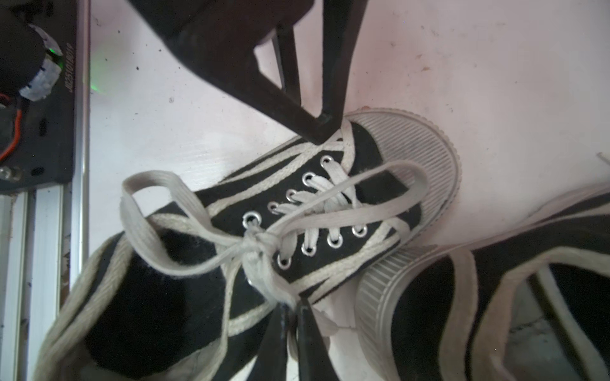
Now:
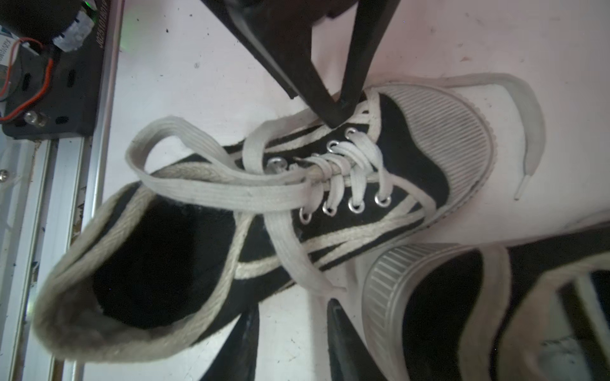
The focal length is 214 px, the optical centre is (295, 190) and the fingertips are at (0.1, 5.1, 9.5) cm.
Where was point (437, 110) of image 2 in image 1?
[405, 135]
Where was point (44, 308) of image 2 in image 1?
[46, 378]
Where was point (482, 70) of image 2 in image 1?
[441, 78]
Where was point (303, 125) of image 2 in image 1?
[279, 157]
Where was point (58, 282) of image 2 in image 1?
[56, 350]
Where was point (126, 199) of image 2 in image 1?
[109, 254]
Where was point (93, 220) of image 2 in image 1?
[80, 278]
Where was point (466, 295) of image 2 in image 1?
[442, 302]
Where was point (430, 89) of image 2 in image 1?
[398, 115]
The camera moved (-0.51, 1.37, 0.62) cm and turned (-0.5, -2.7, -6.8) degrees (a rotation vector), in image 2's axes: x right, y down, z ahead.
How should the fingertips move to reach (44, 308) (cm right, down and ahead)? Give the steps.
Same point in image 1: (46, 378)
Lens distortion: small, but non-square pixels can throw off triangulation
Depth by eye ≈ 7.8 cm
Right of the camera ≈ -9.2 cm
Down from the camera ≈ 4.1 cm
Offset = (right, down, depth) - fingertips = (-9.2, 4.1, 7.8) - (0.1, 5.1, 9.5) = (-9.3, -1.0, -1.7) cm
Between the fingers? no
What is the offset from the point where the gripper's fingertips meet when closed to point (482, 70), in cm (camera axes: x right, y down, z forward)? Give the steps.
Same point in image 1: (441, 78)
Lens distortion: small
Without the rotation = (441, 78) rotated by (0.5, 2.7, 6.8) degrees = (470, 91)
Parallax in y = 91 - 70 = 21 px
Pixels from centre = 91 - 190 = -99 px
Depth = (focal length · move down - pixels from centre · move ahead) / parallax = (214 · 1.37 - (-99) · 0.62) / 21 = (293.18 - (-61.38)) / 21 = 354.56 / 21 = 16.9 cm
Right of the camera ≈ 14.9 cm
Down from the camera ≈ -8.8 cm
Offset = (right, down, depth) - fingertips = (14.9, -8.8, 16.9) - (0.1, 5.1, 9.5) = (14.8, -13.9, 7.4) cm
Between the fingers? no
